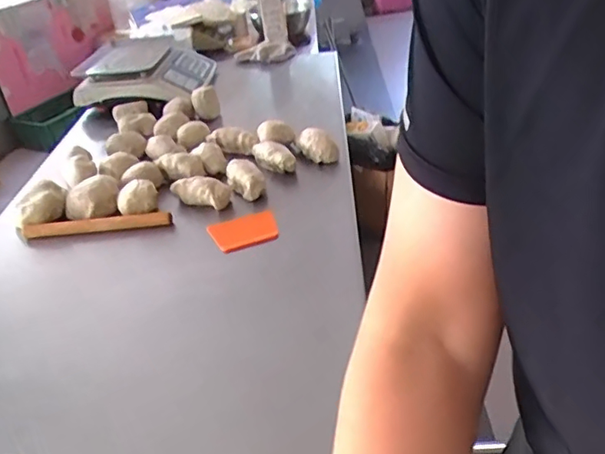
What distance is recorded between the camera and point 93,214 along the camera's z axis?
45.11 inches

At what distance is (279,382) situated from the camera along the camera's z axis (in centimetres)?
86.2

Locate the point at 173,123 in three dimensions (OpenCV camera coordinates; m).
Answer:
(-0.344, -0.274, 1.468)

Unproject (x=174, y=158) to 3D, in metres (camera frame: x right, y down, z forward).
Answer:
(-0.297, -0.160, 1.283)

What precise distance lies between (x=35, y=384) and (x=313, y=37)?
1847 millimetres

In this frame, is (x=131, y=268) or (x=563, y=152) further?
(x=131, y=268)

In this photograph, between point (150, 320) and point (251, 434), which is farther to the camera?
point (150, 320)

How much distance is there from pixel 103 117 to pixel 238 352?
1.148 m

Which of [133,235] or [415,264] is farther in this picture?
[133,235]

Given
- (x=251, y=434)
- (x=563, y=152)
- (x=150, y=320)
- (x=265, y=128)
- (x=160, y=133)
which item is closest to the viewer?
(x=563, y=152)

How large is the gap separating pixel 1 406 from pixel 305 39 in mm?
1857

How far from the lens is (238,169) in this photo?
46.71 inches

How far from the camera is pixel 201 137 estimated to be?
138.4 cm

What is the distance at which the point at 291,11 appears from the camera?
214.4cm

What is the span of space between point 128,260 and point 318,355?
395 millimetres

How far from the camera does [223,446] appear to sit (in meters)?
0.782

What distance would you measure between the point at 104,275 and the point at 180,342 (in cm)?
20.4

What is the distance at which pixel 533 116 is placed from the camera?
24.8 cm

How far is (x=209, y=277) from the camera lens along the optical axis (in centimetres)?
96.8

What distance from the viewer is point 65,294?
0.932m

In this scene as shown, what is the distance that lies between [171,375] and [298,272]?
280mm

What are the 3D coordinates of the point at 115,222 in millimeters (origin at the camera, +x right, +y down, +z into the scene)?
(-385, -10, 1139)

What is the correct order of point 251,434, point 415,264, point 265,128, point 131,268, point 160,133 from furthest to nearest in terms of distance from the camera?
point 160,133
point 265,128
point 131,268
point 251,434
point 415,264
